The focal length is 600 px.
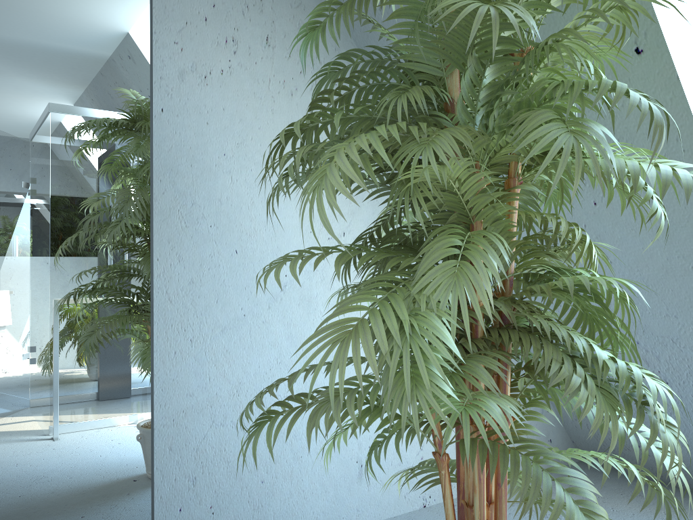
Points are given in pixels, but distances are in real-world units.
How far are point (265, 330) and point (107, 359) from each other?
54 cm

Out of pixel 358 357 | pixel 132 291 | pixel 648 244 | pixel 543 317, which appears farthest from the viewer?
pixel 648 244

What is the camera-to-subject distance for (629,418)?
3.45 feet

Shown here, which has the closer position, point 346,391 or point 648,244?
point 346,391

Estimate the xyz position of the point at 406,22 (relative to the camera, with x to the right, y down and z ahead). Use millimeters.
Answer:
(121, -477, 1208)

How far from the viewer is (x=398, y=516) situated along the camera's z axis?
2.46 metres

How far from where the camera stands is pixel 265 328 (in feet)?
7.09

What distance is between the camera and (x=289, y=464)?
2.20 m

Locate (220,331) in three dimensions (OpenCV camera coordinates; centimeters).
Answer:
(-43, 25, 206)

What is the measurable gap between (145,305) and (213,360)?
296 mm

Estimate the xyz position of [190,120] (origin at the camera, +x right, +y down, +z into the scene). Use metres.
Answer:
(-0.53, -0.47, 2.03)

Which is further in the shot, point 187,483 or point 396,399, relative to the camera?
point 187,483

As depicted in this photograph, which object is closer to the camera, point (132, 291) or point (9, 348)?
point (9, 348)

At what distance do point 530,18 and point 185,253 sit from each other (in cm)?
143

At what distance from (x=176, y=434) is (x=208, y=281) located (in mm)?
512

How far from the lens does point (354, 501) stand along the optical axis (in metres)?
2.35

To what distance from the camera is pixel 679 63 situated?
1645 mm

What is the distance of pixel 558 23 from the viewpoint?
178 centimetres

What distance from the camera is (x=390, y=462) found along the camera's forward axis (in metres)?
2.46

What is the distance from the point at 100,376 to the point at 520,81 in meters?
1.49

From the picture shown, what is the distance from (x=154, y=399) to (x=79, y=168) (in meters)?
0.76

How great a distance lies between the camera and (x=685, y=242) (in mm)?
1942

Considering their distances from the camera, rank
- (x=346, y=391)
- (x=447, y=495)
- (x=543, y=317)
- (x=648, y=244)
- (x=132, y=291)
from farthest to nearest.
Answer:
1. (x=648, y=244)
2. (x=132, y=291)
3. (x=447, y=495)
4. (x=543, y=317)
5. (x=346, y=391)
